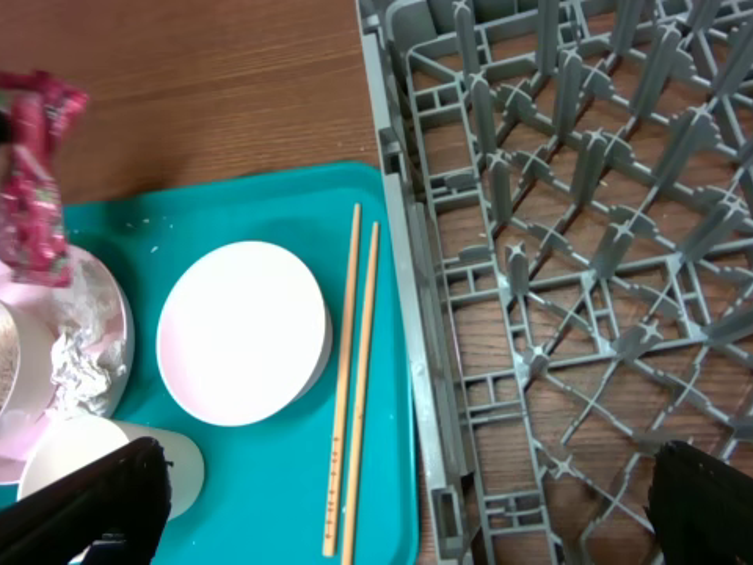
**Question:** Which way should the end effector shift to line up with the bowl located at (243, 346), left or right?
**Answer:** left

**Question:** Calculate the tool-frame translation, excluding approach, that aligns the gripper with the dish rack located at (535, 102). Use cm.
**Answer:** right by 9.2 / up by 3.4

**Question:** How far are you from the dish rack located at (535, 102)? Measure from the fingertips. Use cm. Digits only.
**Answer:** 34.0

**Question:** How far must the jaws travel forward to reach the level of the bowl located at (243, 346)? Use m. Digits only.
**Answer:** 0.241

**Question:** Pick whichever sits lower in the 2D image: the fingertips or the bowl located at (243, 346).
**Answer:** the fingertips

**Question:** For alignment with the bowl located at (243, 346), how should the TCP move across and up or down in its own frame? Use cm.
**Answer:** left by 12.0 / down by 12.4

